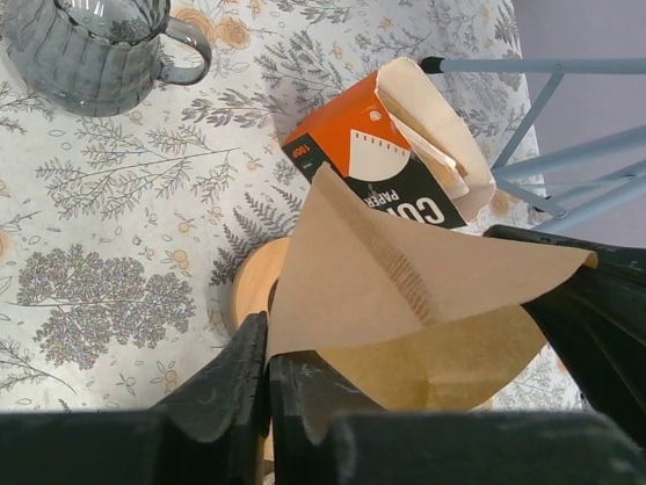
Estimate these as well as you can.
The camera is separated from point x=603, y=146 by 19.5 inches.
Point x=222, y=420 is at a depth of 2.6 inches.
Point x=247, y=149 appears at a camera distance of 17.8 inches.
